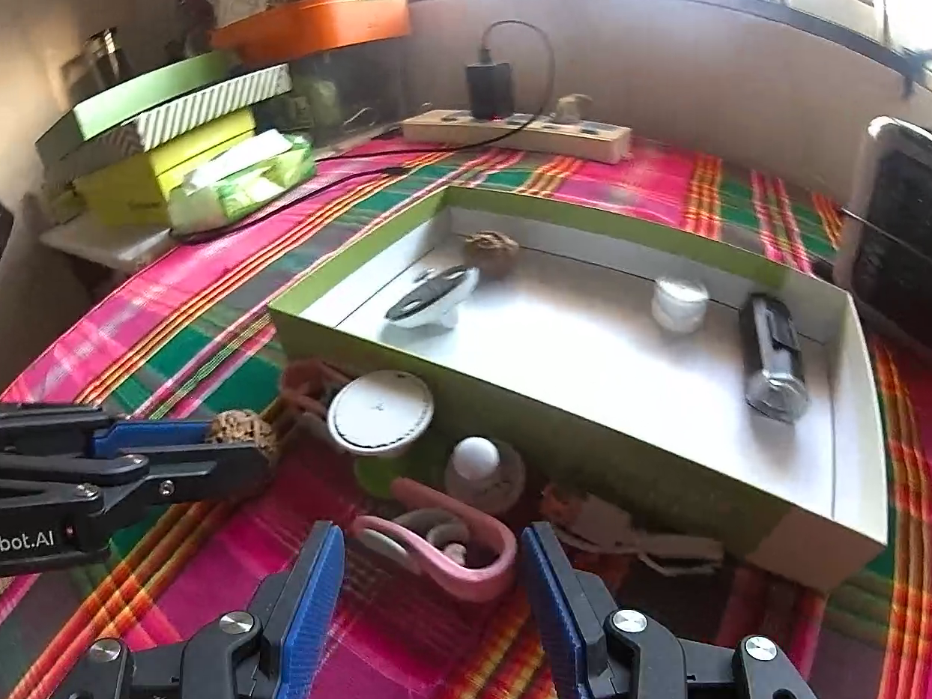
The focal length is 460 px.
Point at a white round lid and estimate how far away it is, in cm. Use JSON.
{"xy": [378, 413], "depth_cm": 14.3}
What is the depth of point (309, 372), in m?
0.184
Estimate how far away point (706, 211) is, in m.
0.287
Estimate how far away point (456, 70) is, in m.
0.515
